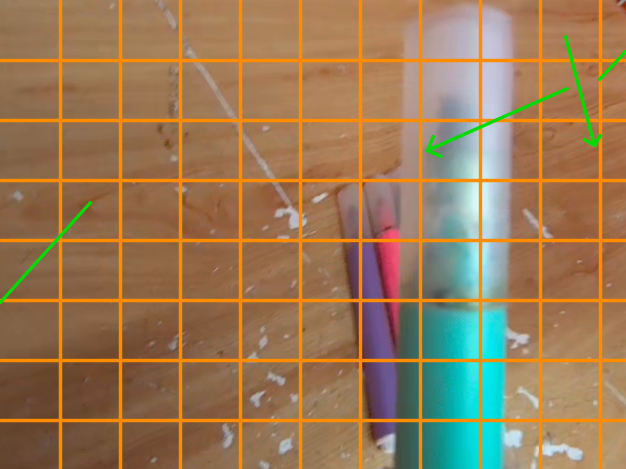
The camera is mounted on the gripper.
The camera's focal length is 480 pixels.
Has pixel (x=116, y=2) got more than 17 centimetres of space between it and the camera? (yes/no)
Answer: yes
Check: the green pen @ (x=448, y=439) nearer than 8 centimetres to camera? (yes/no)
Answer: yes
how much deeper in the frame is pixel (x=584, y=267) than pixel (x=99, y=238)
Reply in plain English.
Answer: 6.3 centimetres behind.
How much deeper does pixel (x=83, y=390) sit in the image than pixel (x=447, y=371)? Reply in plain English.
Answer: Around 15.8 centimetres deeper.
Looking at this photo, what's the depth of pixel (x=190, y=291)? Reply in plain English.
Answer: I'd say 24.4 centimetres.
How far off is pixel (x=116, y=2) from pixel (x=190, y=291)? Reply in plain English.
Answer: It comes to 18.2 centimetres.
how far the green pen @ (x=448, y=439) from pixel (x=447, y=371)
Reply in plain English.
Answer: ~0.8 centimetres
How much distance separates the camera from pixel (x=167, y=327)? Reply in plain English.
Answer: The depth is 23.5 centimetres.
